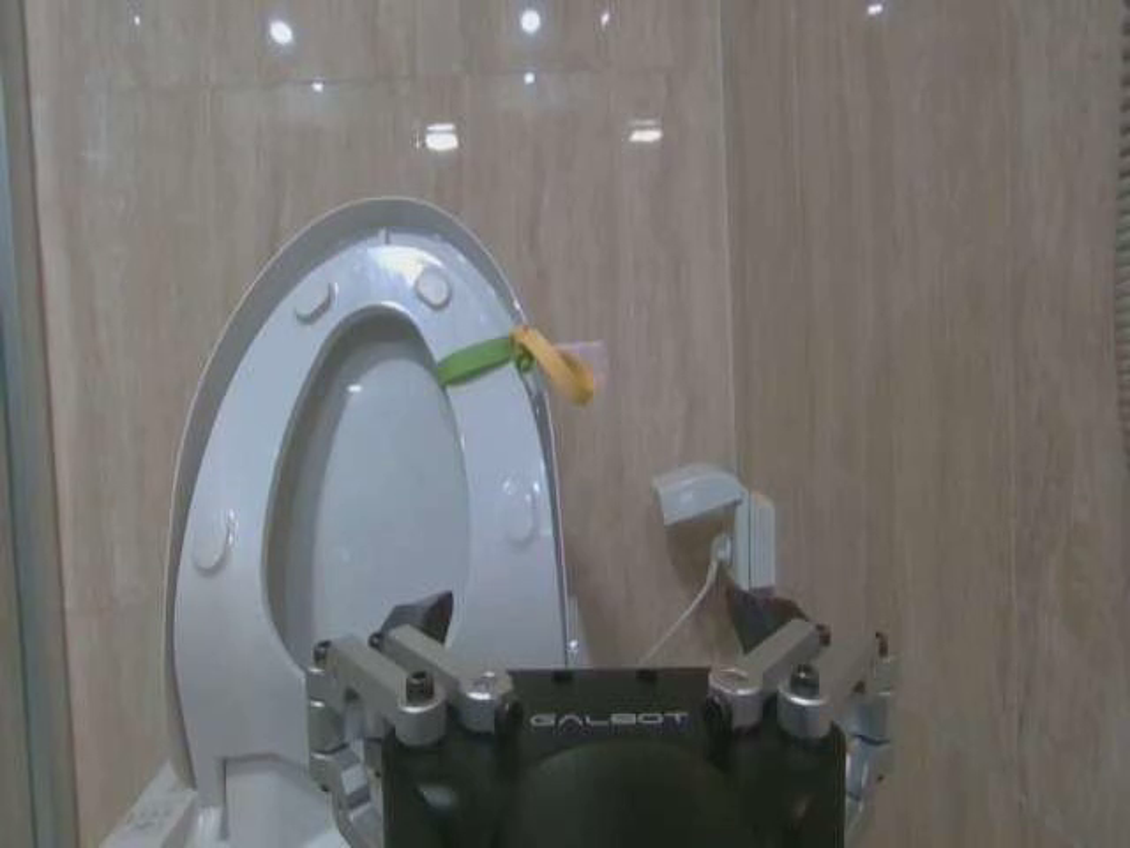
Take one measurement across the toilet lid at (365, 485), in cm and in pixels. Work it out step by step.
True span ≈ 37.7 cm
Edge pixels: (173, 503), (552, 469)
Span in the image = √((552 - 173)² + (503 - 469)²) = 381 px
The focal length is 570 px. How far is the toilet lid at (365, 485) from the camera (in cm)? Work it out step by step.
Distance = focal length × true span / span in the image = 570 × 37.7 / 381 = 56.4 cm
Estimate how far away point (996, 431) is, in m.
0.397
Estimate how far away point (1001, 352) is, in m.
0.390
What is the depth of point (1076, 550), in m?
0.341
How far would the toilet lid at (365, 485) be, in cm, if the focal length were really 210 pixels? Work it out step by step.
Distance = focal length × true span / span in the image = 210 × 37.7 / 381 = 20.8 cm
